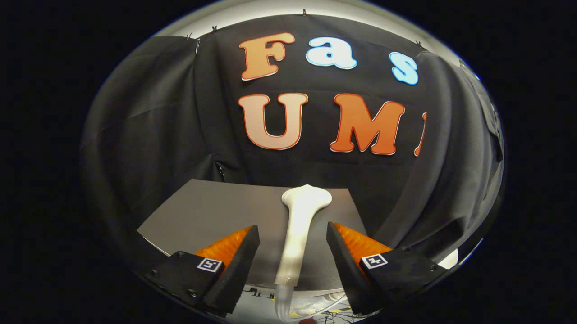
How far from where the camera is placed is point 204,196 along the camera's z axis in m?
0.35

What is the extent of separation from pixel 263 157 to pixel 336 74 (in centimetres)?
65.5

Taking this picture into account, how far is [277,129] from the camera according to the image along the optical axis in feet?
2.42

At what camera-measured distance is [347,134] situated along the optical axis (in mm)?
672

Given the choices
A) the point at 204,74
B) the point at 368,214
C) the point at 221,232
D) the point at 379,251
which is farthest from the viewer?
the point at 368,214

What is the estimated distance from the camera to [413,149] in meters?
0.62

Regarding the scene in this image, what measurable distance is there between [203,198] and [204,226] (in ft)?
0.39

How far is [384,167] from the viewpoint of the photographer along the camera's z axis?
27.90 inches

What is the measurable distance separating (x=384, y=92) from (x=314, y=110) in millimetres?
394

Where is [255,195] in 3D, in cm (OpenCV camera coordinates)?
(-10.0, 9.9, 37.1)

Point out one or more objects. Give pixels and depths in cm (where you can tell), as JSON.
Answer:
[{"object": "white garment steamer", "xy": [300, 225]}, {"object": "grey desk", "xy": [203, 216], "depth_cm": 28.7}]

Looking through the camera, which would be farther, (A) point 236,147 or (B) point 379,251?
(A) point 236,147

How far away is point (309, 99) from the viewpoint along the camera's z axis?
630 millimetres

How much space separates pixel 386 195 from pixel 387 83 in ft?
2.55

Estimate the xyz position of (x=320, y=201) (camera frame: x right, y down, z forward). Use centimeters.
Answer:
(6.5, 10.3, 32.7)

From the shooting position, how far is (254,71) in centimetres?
57.1

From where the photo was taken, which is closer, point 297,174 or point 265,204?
point 265,204

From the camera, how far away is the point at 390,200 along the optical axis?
2.598 ft
